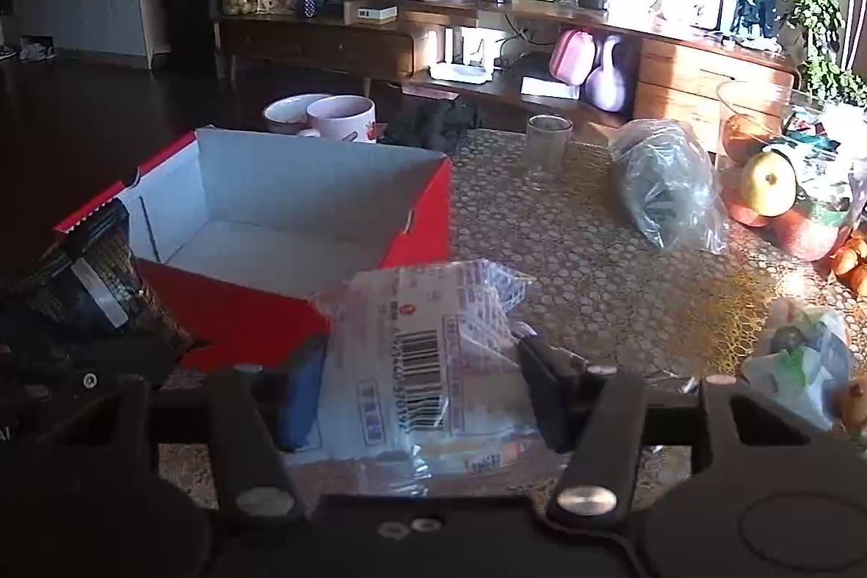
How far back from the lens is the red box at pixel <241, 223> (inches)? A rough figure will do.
23 in

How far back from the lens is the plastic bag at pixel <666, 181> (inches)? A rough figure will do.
21 in

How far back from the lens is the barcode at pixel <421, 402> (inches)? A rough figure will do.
5 in

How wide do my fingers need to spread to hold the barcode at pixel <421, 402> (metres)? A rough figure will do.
0.01 m

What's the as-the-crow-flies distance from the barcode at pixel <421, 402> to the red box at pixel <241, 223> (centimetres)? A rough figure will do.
50 cm

